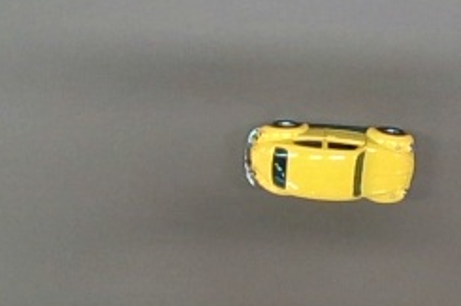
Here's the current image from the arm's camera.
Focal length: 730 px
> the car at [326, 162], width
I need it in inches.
About 1.9 in
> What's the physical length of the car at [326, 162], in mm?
About 107 mm
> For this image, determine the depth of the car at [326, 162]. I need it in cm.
About 45.2 cm
